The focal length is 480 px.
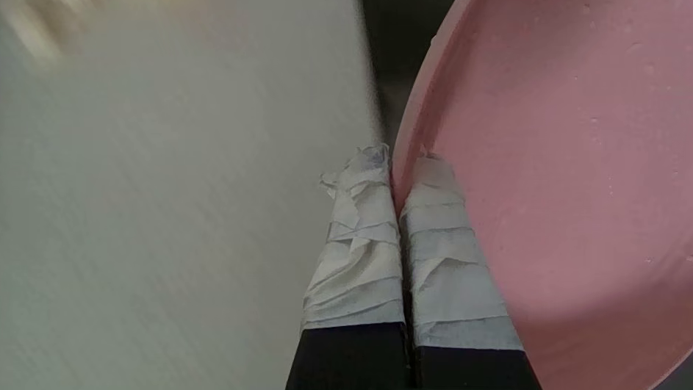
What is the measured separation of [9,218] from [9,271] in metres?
0.035

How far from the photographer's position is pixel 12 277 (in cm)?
30.7

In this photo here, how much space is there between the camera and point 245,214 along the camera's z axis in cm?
31.5

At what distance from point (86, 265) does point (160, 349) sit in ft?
0.243

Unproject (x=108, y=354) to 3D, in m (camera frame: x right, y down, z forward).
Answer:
(-0.147, 0.099, 0.295)

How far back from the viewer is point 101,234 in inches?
12.30

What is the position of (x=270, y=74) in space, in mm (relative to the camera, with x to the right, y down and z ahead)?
(-54, -85, 335)

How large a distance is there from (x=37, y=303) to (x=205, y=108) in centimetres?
16.6

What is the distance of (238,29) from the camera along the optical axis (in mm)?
342

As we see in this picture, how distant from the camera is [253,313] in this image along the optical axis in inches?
11.90

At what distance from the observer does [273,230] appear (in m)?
0.313

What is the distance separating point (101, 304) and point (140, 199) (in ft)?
0.232

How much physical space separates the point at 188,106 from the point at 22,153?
0.117 meters

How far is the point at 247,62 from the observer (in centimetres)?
33.7

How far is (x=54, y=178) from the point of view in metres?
0.319

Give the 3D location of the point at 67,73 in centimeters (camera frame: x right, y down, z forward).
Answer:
(-19.6, -8.6, 33.3)

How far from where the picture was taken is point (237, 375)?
0.292 m

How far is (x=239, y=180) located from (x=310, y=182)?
47 mm
